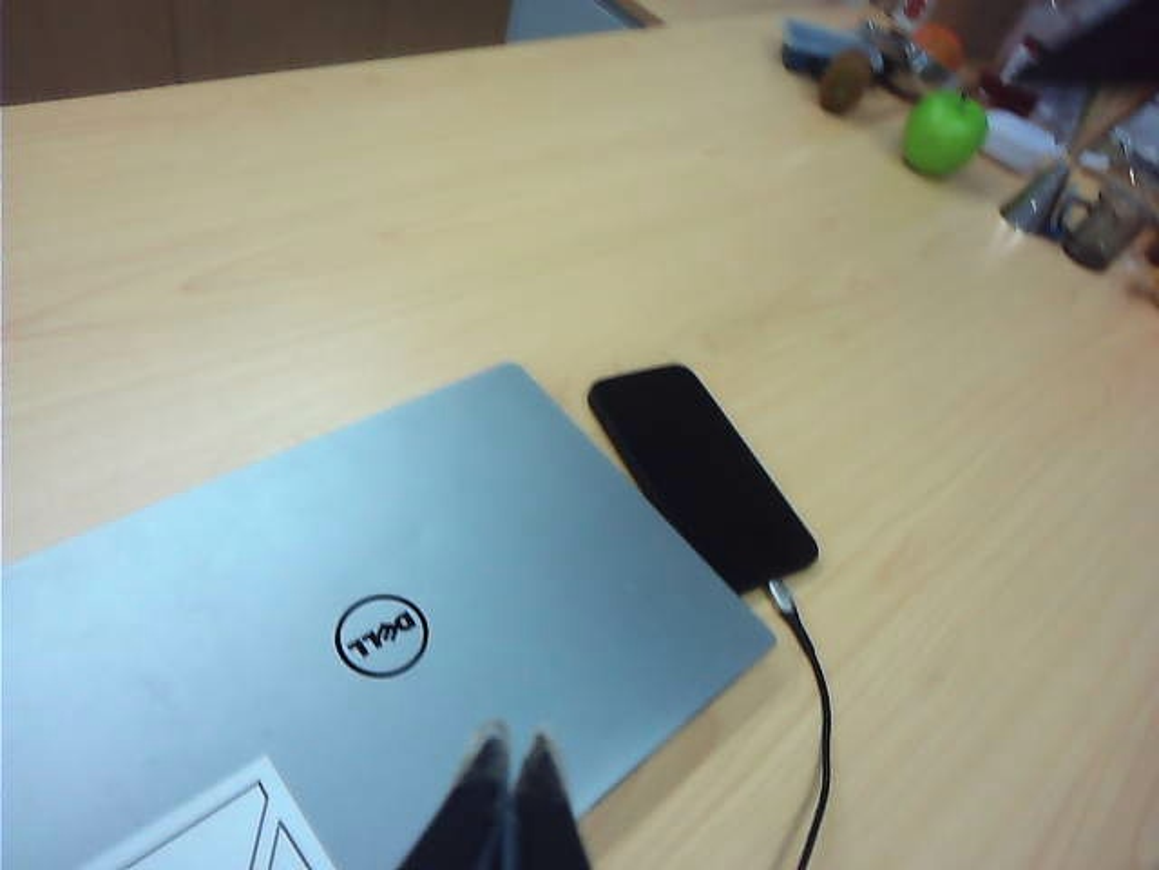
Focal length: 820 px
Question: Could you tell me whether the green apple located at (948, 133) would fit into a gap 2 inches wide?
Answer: No.

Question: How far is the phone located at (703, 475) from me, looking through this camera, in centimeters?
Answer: Approx. 49.2 centimeters.

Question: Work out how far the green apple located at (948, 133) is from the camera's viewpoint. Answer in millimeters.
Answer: Approx. 819 millimeters.

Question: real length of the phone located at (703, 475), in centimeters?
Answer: Approx. 16.2 centimeters.

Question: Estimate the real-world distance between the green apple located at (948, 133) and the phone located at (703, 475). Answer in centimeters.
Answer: Approx. 54.1 centimeters.

